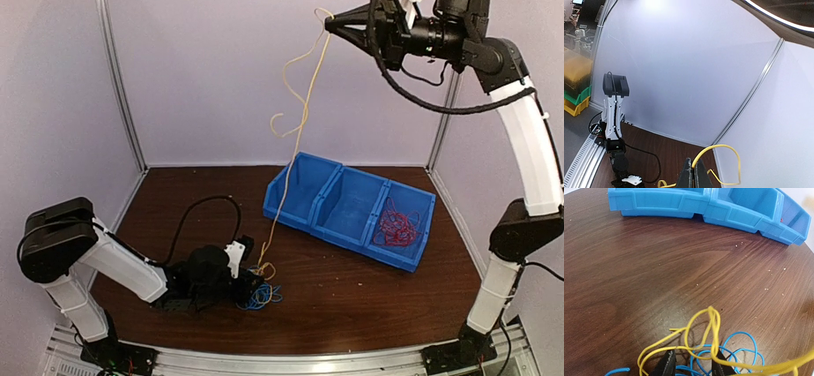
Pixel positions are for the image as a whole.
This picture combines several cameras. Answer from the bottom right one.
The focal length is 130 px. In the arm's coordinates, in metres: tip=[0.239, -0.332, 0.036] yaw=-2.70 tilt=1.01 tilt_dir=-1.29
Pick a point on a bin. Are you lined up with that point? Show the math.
Bin: pixel (661, 199)
Where the gripper would land if lowered vertically: (687, 355)
Error right in the picture ≈ -0.055 m
Error up in the picture ≈ 0.188 m
Picture right, in the arm's axes = (cos(yaw), sin(yaw)) = (cos(-2.70), sin(-2.70)) = (-0.904, -0.427)
Picture up, in the arm's axes = (-sin(yaw), cos(yaw)) = (0.427, -0.904)
Move = error right × picture right + error up × picture up = -0.055 × (-0.904, -0.427) + 0.188 × (0.427, -0.904) = (0.130, -0.146) m
New position = tip + move = (0.239, -0.332) + (0.130, -0.146) = (0.369, -0.478) m
Length of the move = √(0.130² + (-0.146)²) = 0.195 m
Lined up (within 0.02 m)? 0.195 ≥ 0.02, so no
